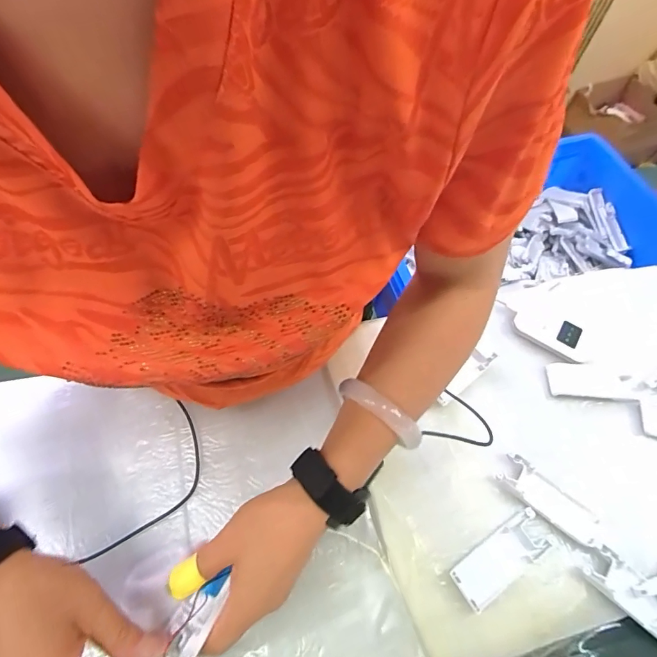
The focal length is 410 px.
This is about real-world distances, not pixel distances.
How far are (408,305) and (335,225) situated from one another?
0.138m

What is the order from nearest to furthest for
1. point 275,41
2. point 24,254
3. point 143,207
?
point 275,41
point 143,207
point 24,254

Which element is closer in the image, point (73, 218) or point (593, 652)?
point (73, 218)

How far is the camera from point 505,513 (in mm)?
415

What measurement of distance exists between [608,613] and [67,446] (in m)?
0.550

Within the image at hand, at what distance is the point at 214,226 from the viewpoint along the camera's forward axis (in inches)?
7.06

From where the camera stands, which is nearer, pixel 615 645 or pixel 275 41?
pixel 275 41

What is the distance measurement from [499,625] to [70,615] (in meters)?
0.348

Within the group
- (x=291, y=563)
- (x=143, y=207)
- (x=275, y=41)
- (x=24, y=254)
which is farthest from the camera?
(x=291, y=563)

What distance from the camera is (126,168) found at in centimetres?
17.5

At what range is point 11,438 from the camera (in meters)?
0.415

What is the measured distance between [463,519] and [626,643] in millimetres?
173

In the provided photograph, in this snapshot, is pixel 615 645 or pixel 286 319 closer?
pixel 286 319

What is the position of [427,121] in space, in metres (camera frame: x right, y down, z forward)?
(0.039, -0.081, 0.160)

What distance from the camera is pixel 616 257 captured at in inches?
31.57

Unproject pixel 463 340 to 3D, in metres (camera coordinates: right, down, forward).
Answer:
(0.099, 0.009, 0.300)

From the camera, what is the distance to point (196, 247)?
19.7cm

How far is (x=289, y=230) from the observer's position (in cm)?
19.9

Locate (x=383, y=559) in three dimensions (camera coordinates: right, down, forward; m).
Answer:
(0.053, 0.224, 0.397)

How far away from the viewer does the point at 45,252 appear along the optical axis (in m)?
0.198

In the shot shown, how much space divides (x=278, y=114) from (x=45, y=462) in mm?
434

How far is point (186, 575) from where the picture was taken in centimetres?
28.7

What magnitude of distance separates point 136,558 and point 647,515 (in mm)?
515
